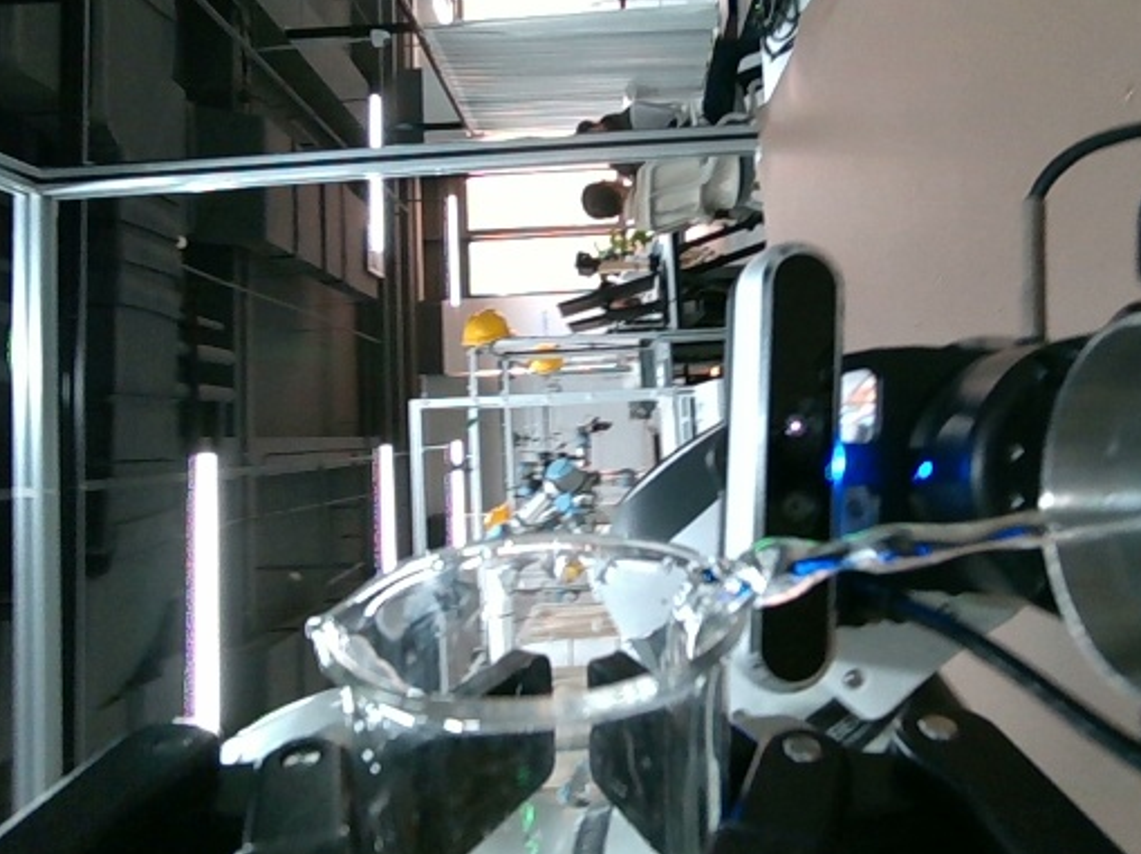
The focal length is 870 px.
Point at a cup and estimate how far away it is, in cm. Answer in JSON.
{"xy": [534, 704], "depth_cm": 10.2}
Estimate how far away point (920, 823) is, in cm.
9.6
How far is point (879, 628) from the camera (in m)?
0.22
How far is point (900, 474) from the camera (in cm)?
20.3
